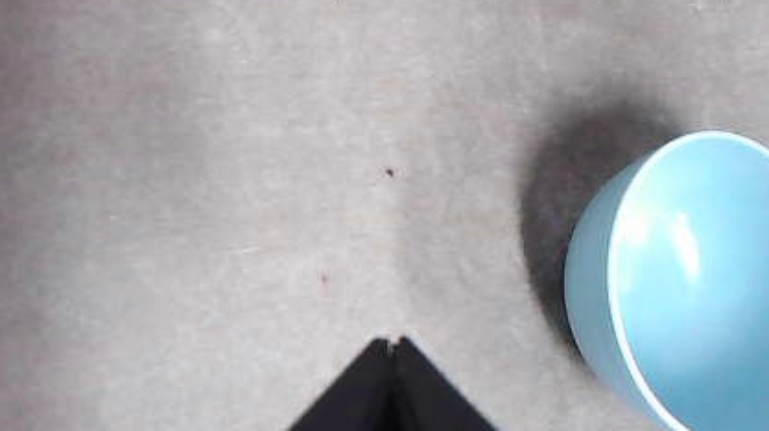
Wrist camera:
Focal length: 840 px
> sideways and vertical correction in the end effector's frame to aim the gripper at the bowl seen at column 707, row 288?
right by 14.1 centimetres, down by 10.0 centimetres
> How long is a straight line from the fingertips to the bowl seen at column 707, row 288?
29.1 centimetres
